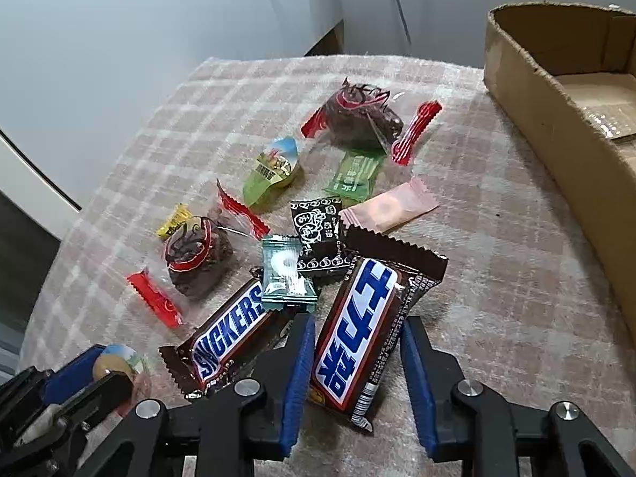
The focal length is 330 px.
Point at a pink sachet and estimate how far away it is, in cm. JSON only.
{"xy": [387, 210], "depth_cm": 17.0}
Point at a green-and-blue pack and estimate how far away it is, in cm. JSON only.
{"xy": [271, 170], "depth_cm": 18.7}
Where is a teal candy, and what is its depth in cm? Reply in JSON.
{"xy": [288, 278], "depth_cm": 15.3}
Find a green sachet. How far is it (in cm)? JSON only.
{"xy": [355, 175], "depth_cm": 18.6}
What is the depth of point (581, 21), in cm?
16.3
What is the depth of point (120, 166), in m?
0.272
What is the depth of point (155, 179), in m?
0.243
